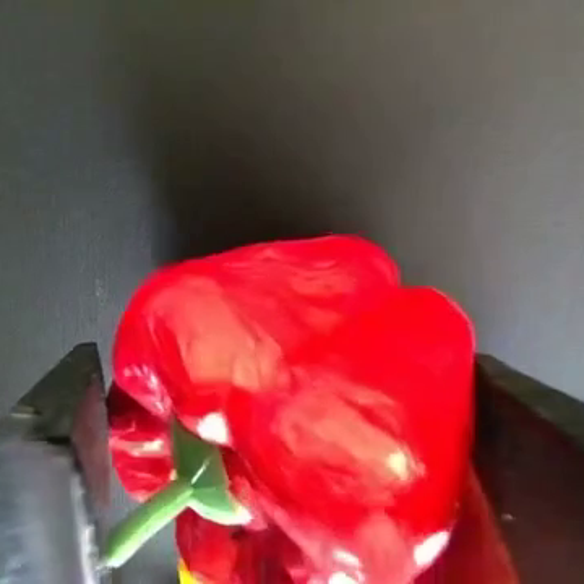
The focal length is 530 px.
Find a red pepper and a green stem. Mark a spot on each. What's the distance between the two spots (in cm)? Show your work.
Red pepper: at (300, 357), depth ~ 9.1 cm
Green stem: at (159, 510), depth ~ 9.9 cm
Difference across the image ~ 3.9 cm
Depth difference = 9.9 - 9.1 = 0.8 cm
Total distance = sqrt(difference across the image**2 + depth difference**2) = sqrt(3.9**2 + 0.8**2) = 4.0 cm
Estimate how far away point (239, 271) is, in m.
0.105
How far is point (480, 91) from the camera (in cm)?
13.9
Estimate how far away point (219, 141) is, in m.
0.145
